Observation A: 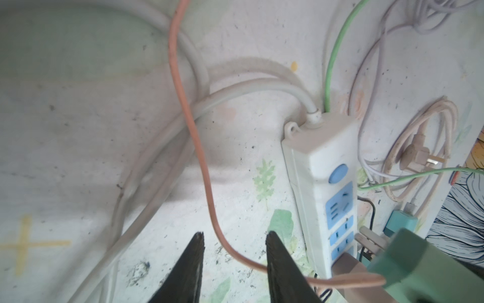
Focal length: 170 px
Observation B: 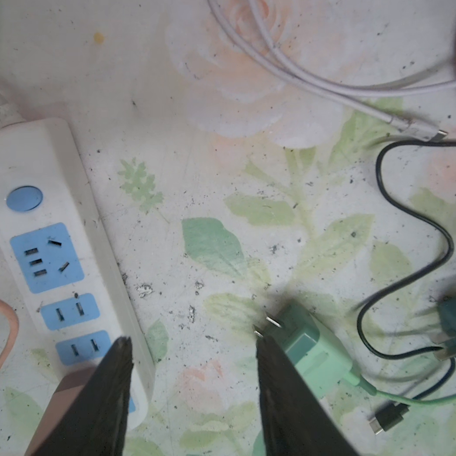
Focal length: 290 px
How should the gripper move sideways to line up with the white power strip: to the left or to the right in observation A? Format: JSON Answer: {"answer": "right"}
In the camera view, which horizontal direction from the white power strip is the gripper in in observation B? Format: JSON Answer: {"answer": "right"}
